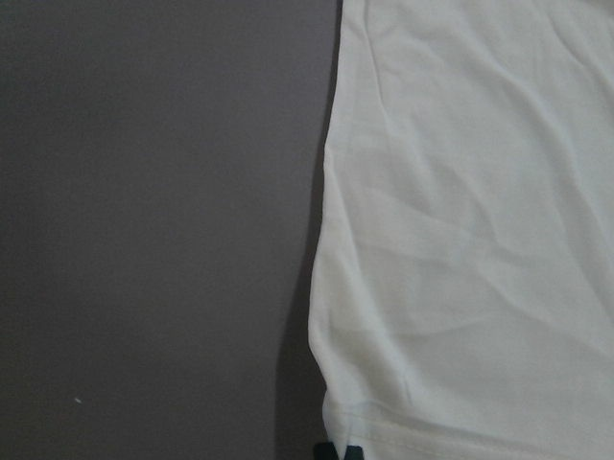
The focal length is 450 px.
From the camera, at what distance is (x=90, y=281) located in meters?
0.16

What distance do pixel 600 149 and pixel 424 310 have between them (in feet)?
0.39

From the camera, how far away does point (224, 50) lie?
0.19 meters

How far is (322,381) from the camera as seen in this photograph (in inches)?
6.81

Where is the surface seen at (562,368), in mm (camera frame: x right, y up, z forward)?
(110, -58, 191)

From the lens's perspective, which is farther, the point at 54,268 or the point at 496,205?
the point at 496,205

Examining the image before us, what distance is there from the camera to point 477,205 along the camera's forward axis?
196 mm

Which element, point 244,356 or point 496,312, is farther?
point 496,312

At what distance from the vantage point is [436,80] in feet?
0.67

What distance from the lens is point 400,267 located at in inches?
7.28

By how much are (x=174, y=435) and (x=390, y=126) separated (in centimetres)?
15.1

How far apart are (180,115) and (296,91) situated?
50 millimetres

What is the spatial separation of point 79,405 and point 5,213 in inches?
2.95

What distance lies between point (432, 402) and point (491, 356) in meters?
0.03

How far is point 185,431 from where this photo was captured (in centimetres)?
16.2

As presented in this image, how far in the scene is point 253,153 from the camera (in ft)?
0.60

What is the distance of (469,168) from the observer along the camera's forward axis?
0.653ft

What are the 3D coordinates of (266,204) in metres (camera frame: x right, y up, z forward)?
(-0.017, 0.011, 0.180)

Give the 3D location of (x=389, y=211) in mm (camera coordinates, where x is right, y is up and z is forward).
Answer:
(35, 9, 189)

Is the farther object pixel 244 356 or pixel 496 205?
pixel 496 205

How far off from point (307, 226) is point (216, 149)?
4.8 centimetres
